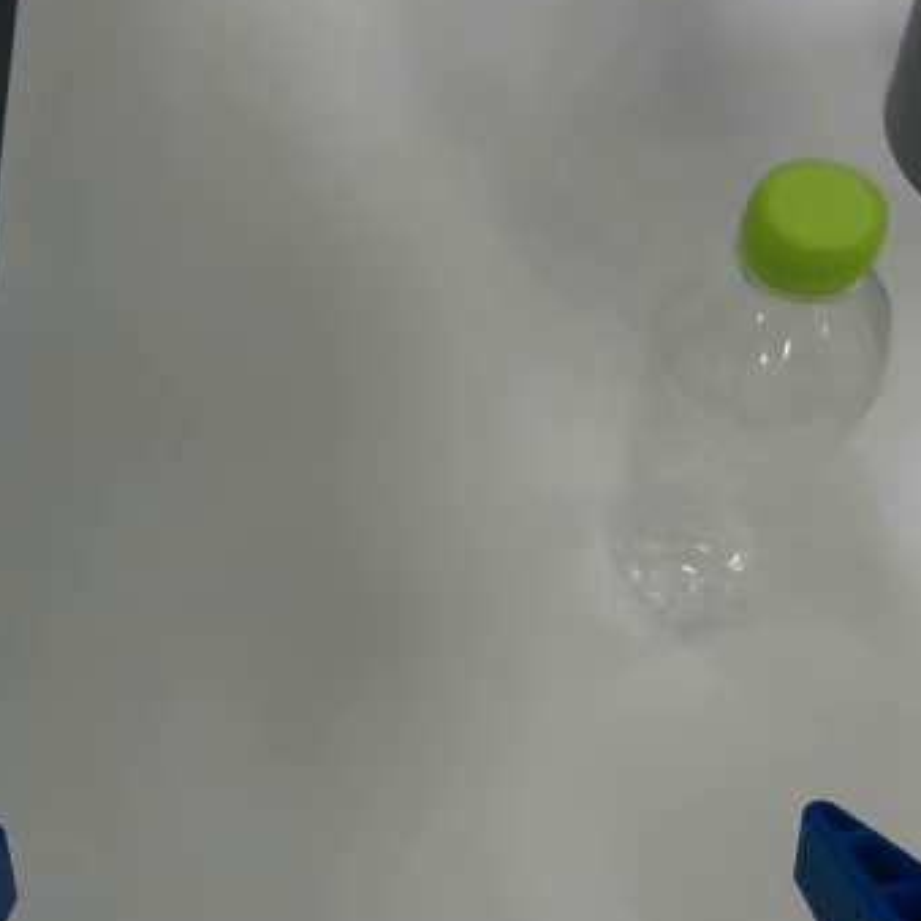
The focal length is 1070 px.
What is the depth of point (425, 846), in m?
0.382
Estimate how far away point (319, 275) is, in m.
0.490
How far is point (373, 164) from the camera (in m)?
0.518
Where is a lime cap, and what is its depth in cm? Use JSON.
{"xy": [802, 229], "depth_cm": 23.6}
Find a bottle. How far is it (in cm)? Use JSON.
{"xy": [745, 384], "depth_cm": 26.6}
